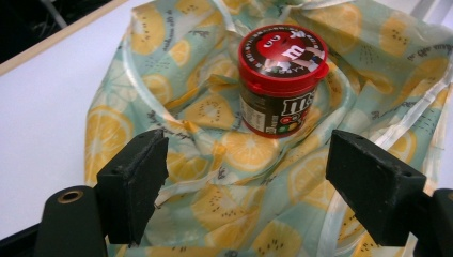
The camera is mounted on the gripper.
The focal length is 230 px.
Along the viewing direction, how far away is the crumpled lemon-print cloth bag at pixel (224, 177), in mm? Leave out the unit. 195
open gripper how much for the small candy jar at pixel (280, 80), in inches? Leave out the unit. 2.2
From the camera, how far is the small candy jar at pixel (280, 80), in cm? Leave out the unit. 15.3
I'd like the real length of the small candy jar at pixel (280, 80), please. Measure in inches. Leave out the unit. 3.6
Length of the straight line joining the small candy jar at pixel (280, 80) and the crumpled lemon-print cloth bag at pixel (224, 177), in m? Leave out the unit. 0.091
